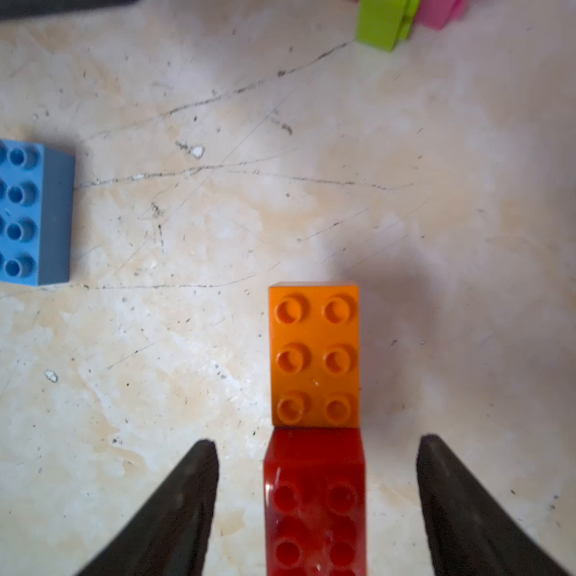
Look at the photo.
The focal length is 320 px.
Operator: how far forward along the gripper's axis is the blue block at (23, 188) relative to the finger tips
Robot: The blue block at (23, 188) is 8.9 centimetres ahead.
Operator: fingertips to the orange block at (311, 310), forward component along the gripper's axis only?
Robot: 3.4 centimetres more.
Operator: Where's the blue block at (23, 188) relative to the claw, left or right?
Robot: I'd say left.
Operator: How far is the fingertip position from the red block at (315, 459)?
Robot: It measures 0.3 centimetres.
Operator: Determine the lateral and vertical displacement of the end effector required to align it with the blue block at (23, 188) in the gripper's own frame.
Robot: Move the gripper 13.5 centimetres left and 5.8 centimetres up.
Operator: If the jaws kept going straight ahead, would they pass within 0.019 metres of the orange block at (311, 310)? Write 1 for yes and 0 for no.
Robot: 0
